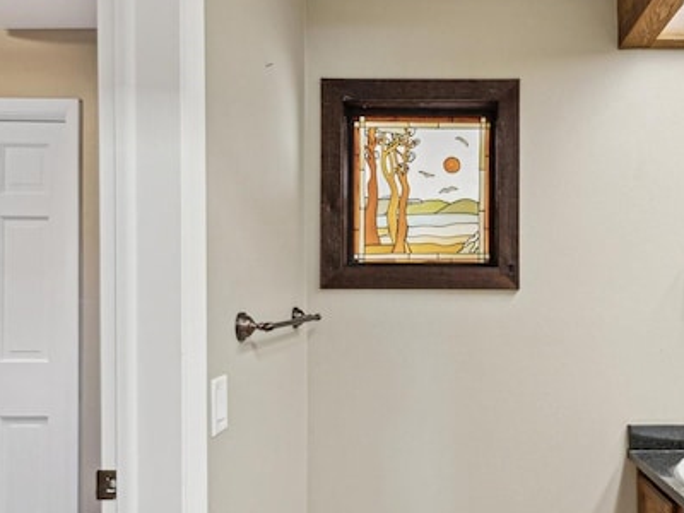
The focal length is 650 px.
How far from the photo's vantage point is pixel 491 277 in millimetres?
2397

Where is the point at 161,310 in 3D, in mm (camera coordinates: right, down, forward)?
(-348, 107, 1295)

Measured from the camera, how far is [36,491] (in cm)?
293

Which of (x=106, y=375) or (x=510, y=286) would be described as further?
(x=510, y=286)

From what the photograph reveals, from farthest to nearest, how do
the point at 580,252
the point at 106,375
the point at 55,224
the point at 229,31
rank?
the point at 55,224 → the point at 580,252 → the point at 229,31 → the point at 106,375

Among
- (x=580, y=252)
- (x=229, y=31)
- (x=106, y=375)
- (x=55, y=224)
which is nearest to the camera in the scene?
(x=106, y=375)

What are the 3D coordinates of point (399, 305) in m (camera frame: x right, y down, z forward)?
(0.22, 0.19, 2.46)

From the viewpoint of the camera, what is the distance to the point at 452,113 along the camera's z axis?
8.28 ft

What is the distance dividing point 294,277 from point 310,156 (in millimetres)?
494

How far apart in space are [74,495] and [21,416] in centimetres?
42

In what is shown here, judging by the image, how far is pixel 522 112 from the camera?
2444 millimetres

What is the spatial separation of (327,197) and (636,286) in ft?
3.98

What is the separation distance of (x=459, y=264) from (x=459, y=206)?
0.74 ft

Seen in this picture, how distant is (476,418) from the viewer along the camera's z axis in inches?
94.2

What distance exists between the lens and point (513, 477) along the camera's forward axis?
236 centimetres

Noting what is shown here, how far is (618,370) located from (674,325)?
27 centimetres

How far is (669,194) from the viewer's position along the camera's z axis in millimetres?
2354

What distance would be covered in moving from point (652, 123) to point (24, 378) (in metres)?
2.82

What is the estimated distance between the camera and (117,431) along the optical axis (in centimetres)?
129

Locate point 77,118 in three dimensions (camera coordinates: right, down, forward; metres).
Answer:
(-1.12, -0.58, 2.96)

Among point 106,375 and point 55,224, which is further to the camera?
point 55,224

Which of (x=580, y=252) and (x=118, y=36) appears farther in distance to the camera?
(x=580, y=252)

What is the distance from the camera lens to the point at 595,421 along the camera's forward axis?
233 cm
